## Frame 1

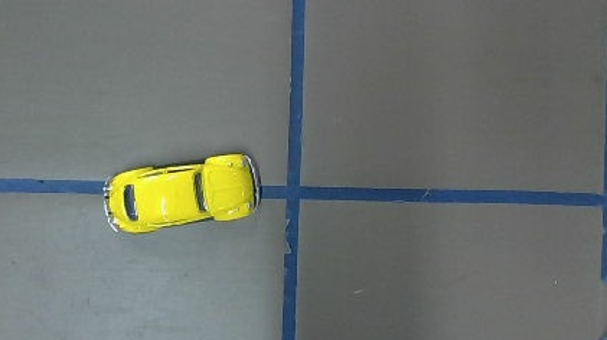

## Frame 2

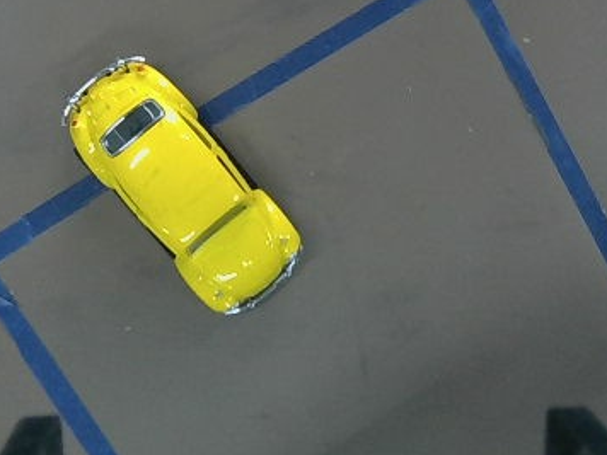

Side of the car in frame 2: left.
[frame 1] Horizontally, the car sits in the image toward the left.
